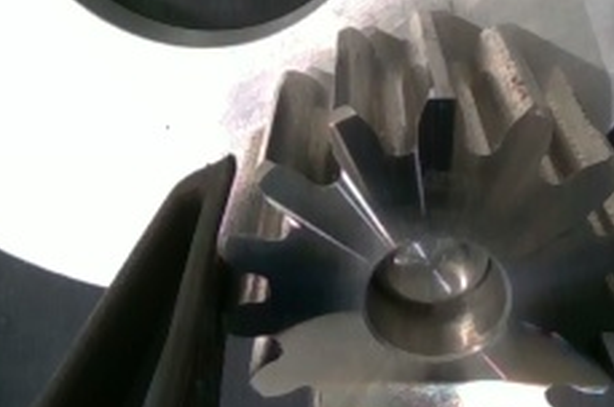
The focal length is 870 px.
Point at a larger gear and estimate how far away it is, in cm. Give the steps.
Location: (438, 210)
Endpoints: (256, 176), (590, 294)
Span in pixels = √((590 - 256)² + (294 - 176)²) = 354 px
Actual span ≈ 4.0 cm
Depth = focal length × actual span / span in pixels = 870 × 4.0 / 354 = 9.8 cm
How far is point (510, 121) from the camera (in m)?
0.09
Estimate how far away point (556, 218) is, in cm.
9.4
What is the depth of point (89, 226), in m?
0.13
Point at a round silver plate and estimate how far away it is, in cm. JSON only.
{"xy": [33, 113], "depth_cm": 12.3}
